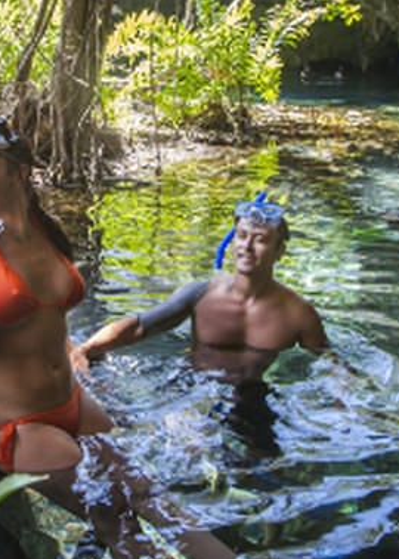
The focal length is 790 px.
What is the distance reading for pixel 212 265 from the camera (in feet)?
18.9

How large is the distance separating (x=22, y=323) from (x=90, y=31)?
15.1 ft

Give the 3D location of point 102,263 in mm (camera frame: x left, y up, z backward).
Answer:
(697, 118, -5671)

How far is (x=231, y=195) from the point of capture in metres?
7.80

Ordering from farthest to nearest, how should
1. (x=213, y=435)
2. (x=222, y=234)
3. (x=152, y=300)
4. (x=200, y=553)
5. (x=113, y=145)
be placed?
(x=113, y=145)
(x=222, y=234)
(x=152, y=300)
(x=213, y=435)
(x=200, y=553)

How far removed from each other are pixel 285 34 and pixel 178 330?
738 centimetres

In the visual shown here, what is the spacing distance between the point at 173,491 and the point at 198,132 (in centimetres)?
832

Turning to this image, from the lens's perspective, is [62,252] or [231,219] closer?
[62,252]

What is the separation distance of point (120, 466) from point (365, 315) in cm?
246

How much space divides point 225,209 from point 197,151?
118 inches

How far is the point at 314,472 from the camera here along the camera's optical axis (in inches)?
126

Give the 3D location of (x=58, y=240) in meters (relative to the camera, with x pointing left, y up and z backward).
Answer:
(0.50, 0.14, -2.76)

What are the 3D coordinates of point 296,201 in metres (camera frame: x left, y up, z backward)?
(-0.95, 0.77, -7.74)

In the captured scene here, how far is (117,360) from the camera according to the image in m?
4.22

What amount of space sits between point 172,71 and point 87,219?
12.1 feet

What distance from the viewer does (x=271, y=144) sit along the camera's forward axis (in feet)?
35.6

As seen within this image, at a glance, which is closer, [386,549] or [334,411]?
[386,549]

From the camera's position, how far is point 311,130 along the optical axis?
12143 mm

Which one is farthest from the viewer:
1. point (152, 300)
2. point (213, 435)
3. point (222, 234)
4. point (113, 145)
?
point (113, 145)

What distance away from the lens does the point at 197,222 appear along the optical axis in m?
6.79

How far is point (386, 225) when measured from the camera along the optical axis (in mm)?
7043

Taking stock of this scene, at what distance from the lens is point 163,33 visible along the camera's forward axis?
31.0 ft

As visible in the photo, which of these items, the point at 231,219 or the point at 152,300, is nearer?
the point at 152,300
